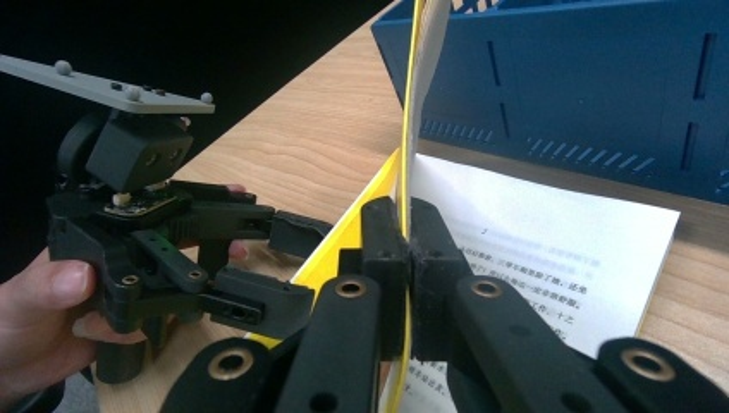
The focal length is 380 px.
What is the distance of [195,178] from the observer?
40.4 cm

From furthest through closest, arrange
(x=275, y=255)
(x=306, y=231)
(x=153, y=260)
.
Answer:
1. (x=275, y=255)
2. (x=306, y=231)
3. (x=153, y=260)

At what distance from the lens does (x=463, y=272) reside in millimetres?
78

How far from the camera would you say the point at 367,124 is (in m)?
0.333

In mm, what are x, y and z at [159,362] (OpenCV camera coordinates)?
(-126, 96, 228)

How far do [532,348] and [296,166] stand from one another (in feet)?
0.968

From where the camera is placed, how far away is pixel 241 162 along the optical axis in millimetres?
384

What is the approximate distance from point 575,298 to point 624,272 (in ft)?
0.072

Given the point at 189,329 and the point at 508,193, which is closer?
the point at 508,193

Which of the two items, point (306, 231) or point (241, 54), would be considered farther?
point (241, 54)

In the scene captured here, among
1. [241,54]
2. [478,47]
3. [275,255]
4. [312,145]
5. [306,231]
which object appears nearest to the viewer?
[478,47]

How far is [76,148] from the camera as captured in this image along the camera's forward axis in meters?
0.184

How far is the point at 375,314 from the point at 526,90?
0.541ft

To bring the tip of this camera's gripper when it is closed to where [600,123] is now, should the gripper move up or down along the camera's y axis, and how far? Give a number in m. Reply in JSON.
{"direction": "up", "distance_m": 0.045}

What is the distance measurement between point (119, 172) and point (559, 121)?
0.218 m

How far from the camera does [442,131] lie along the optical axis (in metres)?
0.259

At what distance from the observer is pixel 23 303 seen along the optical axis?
0.553ft

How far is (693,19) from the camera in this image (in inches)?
4.84

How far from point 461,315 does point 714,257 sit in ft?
0.475

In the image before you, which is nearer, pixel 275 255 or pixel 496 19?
pixel 496 19

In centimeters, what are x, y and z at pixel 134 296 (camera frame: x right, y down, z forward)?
(-8.9, 3.5, 14.5)

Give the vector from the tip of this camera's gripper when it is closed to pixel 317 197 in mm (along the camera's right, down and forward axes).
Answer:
(-44, -13, 172)

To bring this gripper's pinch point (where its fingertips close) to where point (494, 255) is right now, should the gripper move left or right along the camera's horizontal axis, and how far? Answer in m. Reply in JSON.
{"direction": "right", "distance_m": 0.054}

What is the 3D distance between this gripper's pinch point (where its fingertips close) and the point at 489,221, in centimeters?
9.4

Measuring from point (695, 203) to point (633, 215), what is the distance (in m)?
0.031

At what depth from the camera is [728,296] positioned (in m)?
0.136

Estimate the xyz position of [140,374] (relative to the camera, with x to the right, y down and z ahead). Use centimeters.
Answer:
(-13.7, 10.3, 22.8)
